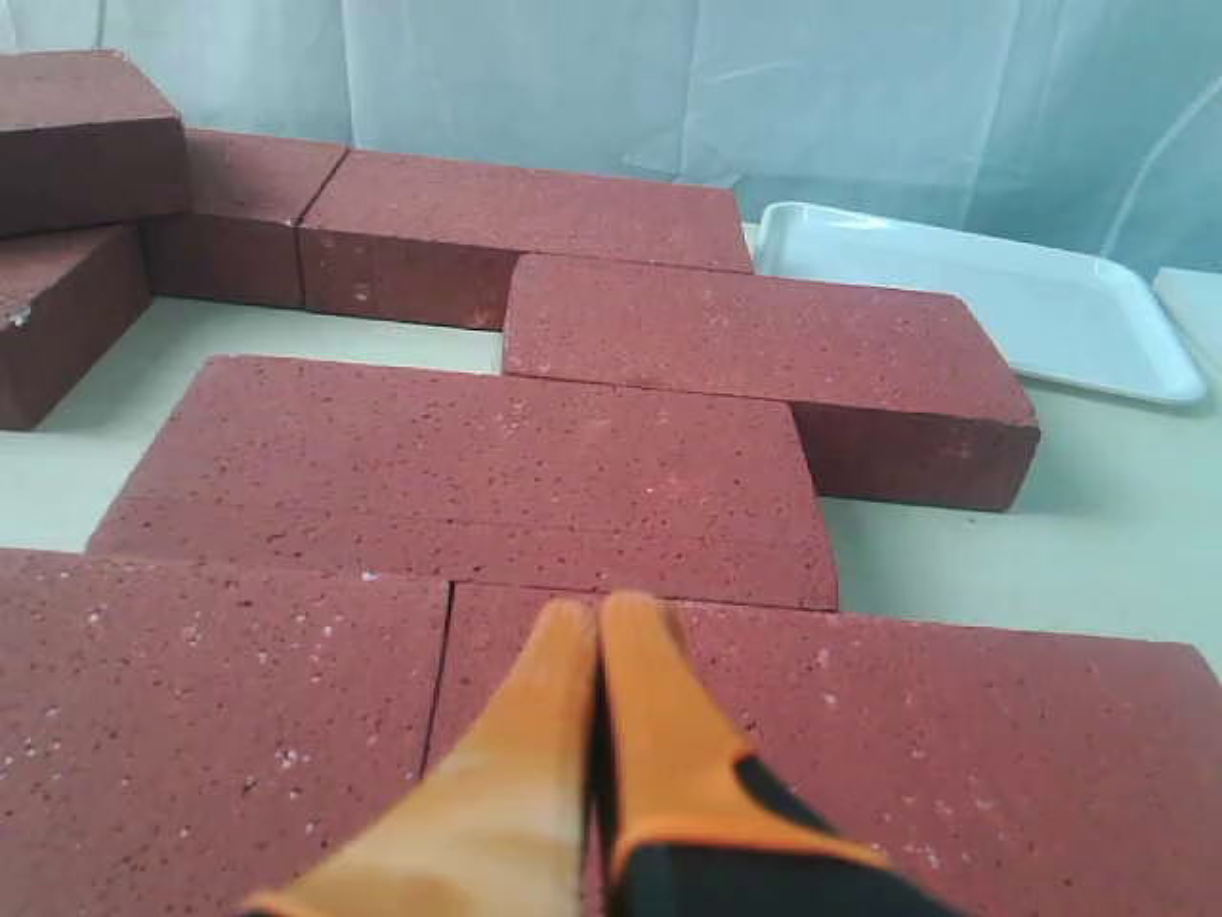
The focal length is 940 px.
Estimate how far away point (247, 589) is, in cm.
27.7
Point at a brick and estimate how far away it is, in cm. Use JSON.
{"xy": [913, 411], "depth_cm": 40.0}
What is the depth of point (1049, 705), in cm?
27.8
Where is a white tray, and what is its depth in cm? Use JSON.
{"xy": [1072, 316], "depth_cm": 60.2}
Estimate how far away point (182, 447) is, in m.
0.328
